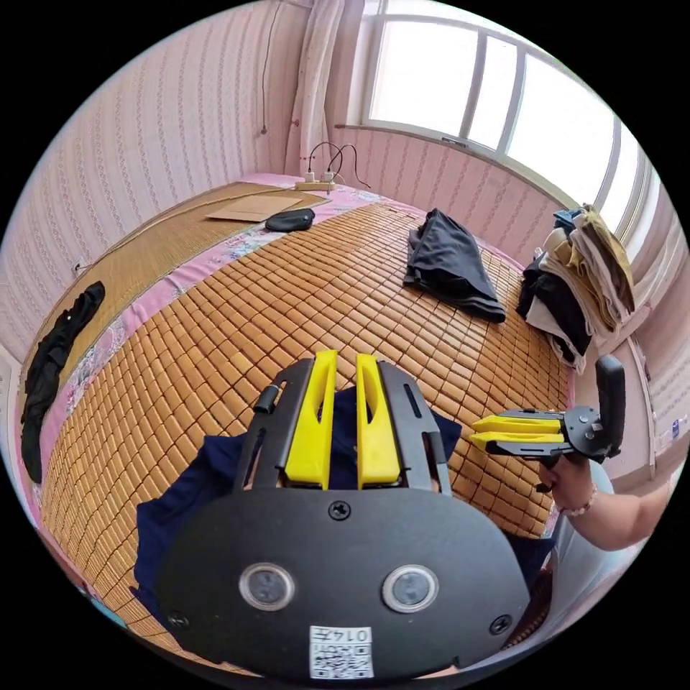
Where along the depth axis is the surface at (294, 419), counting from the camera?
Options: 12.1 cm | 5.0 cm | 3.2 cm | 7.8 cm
7.8 cm

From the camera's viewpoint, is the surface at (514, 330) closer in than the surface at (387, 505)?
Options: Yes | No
No

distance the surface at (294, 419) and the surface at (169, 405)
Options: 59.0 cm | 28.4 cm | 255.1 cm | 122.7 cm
28.4 cm

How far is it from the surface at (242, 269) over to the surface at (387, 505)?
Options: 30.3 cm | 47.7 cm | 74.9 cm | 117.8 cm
47.7 cm

